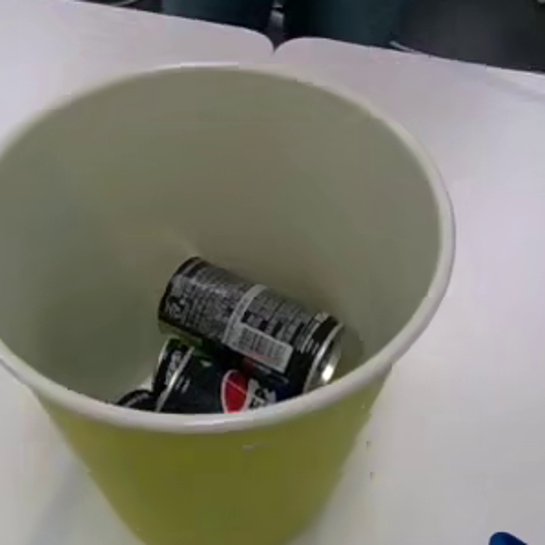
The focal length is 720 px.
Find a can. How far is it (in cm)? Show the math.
Location: (259, 325)
Edges: (168, 282), (336, 366)
Apparent size = √((336 − 168)² + (366 − 282)²) = 188 px
Real size ≈ 10.9 cm
Depth = focal length × real size / apparent size = 720 × 10.9 / 188 = 41.7 cm
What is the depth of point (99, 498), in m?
0.466
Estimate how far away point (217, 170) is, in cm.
39.9
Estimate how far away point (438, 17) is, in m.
2.165
